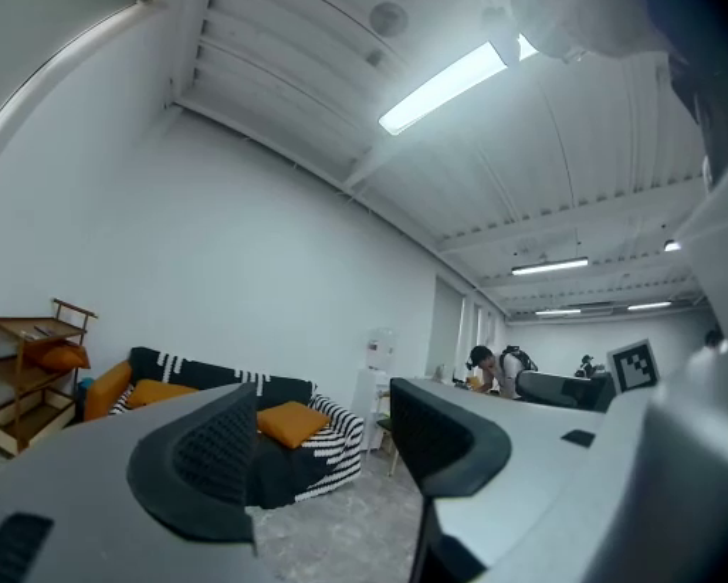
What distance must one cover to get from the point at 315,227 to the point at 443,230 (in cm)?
186.1

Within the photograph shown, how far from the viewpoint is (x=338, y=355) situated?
2.08m

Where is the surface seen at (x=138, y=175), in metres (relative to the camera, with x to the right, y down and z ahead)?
(-1.676, -0.896, 0.935)

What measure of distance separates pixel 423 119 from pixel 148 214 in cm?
220.7

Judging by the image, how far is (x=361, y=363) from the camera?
227.3 centimetres

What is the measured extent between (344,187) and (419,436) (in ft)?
7.70

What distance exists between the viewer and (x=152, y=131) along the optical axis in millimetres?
948

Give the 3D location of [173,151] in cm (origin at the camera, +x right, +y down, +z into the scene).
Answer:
(-151.9, -117.7, 111.9)

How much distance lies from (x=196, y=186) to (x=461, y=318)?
15.559ft

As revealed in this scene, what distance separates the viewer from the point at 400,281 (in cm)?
283.8

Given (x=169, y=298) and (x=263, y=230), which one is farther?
(x=263, y=230)

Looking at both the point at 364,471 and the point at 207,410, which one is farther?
the point at 364,471

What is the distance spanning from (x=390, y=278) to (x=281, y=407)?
75.14 inches

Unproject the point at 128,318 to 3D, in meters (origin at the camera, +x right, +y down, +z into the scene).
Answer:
(-1.569, 0.215, 0.918)

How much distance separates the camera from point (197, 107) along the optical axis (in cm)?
109.7

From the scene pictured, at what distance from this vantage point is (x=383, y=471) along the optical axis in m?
1.60

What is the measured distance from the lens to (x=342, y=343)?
6.986 feet

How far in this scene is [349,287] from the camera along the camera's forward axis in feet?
7.37

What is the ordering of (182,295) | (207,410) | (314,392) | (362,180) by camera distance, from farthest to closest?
(362,180) → (314,392) → (182,295) → (207,410)

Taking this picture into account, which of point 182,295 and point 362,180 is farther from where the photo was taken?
point 362,180

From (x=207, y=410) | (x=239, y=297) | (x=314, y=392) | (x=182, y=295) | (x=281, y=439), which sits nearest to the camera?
(x=207, y=410)

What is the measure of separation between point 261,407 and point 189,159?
2134mm

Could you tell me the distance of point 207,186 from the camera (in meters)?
1.34
